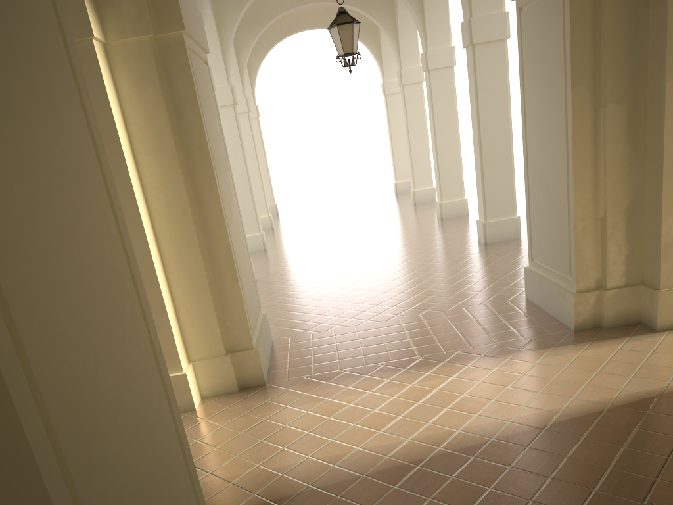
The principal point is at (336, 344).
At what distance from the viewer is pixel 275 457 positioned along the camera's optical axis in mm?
4895

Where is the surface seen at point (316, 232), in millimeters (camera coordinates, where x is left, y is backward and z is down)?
(571, -16402, -3188)

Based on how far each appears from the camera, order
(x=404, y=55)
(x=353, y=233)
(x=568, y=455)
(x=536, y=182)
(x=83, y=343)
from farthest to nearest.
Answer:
(x=404, y=55) → (x=353, y=233) → (x=536, y=182) → (x=568, y=455) → (x=83, y=343)

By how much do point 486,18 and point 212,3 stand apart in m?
6.60

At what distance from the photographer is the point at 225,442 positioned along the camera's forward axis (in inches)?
208

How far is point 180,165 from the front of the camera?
222 inches

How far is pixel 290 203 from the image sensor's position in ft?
84.1

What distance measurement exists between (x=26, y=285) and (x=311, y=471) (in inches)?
123

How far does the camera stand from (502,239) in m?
11.3

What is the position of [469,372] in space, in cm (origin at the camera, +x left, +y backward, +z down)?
(-135, -586, 29)

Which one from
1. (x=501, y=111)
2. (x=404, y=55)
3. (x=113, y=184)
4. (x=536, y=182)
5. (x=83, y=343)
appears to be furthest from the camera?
(x=404, y=55)

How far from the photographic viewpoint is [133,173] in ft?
17.8

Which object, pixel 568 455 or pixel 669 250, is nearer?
pixel 568 455

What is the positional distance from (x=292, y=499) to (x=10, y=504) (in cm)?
272

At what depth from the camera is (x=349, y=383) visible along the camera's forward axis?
610cm

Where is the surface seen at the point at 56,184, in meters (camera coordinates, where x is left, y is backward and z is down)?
(1.04, -2.13, -0.59)

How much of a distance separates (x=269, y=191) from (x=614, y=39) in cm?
1754

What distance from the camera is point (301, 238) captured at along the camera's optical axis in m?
15.8

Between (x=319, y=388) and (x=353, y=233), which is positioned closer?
(x=319, y=388)

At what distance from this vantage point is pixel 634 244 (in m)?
6.09

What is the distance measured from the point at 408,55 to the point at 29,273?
697 inches

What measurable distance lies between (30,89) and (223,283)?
405cm

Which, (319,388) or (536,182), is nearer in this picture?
(319,388)
